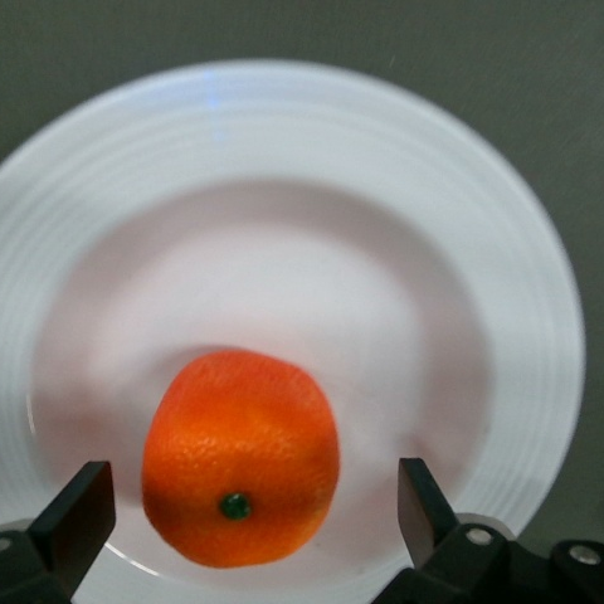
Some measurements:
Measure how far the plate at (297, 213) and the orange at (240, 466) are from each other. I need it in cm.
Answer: 8 centimetres
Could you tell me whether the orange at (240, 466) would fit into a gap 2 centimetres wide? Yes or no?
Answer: No
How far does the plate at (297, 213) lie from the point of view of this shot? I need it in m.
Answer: 0.16 metres
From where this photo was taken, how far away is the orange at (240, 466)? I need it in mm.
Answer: 138 millimetres
